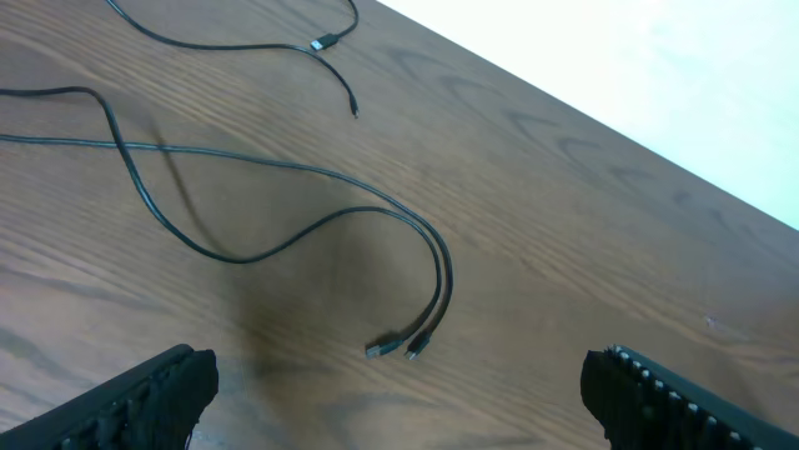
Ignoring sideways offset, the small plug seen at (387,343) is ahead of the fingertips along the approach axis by 223mm.
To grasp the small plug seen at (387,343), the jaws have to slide left.
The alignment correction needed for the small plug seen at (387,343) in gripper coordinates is 14mm to the left and 195mm down.
